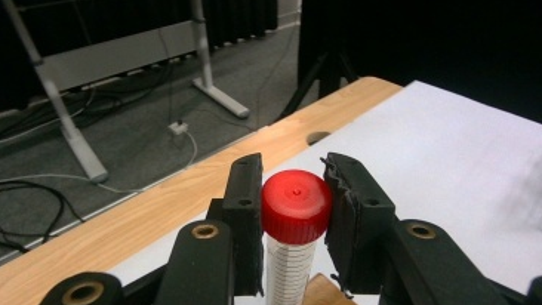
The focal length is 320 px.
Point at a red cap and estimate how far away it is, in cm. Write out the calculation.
Location: (295, 191)
Edge pixels: (296, 171), (296, 243)
Size in pixels = 243 - 171 = 72 px
Actual size: about 2.0 cm
Distance from the camera = focal length * actual size / size in pixels = 320 * 2.0 / 72 = 8.9 cm
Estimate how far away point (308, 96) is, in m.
1.79
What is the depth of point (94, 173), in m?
1.31
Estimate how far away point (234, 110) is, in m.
1.64
